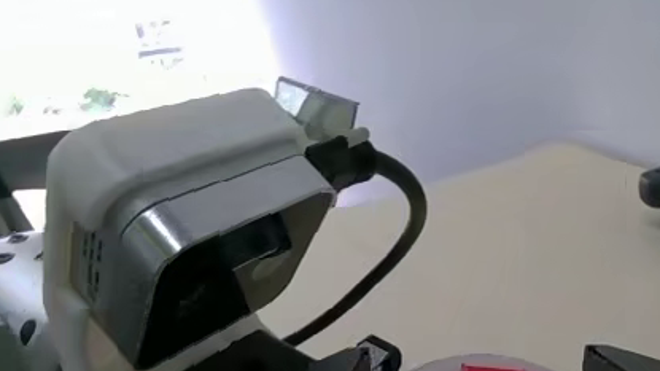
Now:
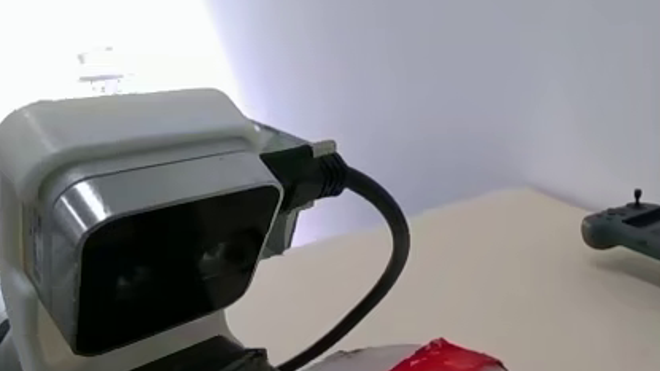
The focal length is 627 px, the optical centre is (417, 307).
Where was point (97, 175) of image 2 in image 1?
moved
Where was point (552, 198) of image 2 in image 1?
[606, 155]
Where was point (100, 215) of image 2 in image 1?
moved
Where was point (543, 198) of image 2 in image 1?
[596, 155]
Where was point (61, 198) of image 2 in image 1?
moved
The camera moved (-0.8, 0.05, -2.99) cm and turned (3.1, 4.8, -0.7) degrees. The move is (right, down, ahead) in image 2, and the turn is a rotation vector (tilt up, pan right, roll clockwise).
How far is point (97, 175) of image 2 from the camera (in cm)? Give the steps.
Same point in image 1: it moved, so can't triangulate
Estimated depth ≈ 10.9 cm
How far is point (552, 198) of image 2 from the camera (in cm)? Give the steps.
Same point in image 1: (606, 155)
Lens distortion: small
With the camera's turn undone = (606, 155) rotated by (-3.1, -4.8, 0.7) degrees = (550, 195)
Parallax in y = 195 - 198 = -3 px, too small to triangulate
Estimated depth ≈ 87.4 cm
